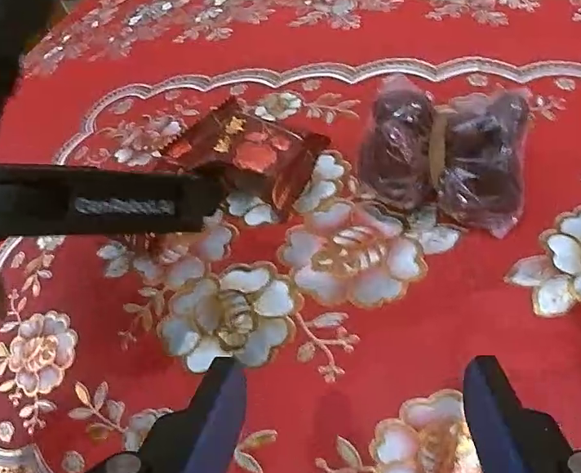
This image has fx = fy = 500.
As seen in the photo, which lies farther from the camera: the surface at [32, 396] or the surface at [166, 216]?
=> The surface at [32, 396]
Out of the surface at [9, 30] and the round table at [555, 369], which is closer in?
=> The surface at [9, 30]
How far does the camera sit from the surface at [232, 2] (millimeters)? A rough figure will do.
=> 411 mm
Depth to the surface at [128, 113], please. In millimeters, please. A rough figure will do.
=> 339 mm
Find the distance between the surface at [32, 396] and the round table at [555, 369]. In millimeters, please. A rough figure will do.
=> 230 mm
Distance from camera to the surface at [417, 211]: does it exceed 400 mm?
=> No
Distance of the surface at [101, 199] from the lens (millimeters)? A rough figure will do.
=> 143 mm
